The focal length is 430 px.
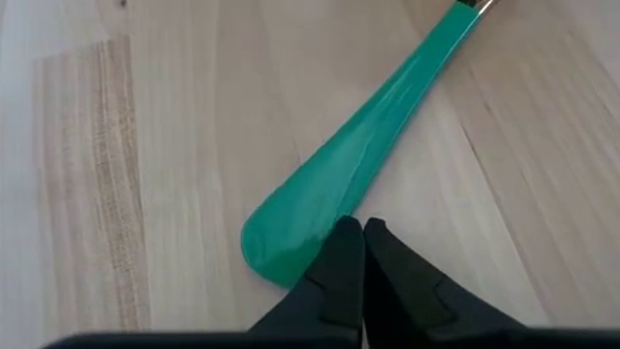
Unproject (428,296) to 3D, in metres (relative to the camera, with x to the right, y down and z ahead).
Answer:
(0.019, 0.019, 0.066)

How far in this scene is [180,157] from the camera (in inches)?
5.46

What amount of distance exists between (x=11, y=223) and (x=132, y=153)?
4.3 cm

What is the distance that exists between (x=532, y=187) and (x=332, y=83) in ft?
0.228

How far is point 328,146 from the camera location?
125 mm

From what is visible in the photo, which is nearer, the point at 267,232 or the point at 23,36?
the point at 267,232

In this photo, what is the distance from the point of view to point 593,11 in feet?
0.458

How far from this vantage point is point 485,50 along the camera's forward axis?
5.50 inches

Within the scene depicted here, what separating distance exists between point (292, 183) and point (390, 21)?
69 mm

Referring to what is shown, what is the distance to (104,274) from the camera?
12.7 centimetres

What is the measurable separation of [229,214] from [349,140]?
4.2cm

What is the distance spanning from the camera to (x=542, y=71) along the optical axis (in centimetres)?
13.4

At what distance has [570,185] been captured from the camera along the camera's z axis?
0.121m

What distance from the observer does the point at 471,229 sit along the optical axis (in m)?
0.119

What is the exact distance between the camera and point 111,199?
0.136 m

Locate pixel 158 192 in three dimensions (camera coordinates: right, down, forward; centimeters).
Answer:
(-4.7, 0.6, 13.5)

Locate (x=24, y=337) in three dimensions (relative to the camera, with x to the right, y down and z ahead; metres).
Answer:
(-0.081, 0.046, 0.123)

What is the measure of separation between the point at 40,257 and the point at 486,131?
0.141 meters

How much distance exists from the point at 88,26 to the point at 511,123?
0.506 ft
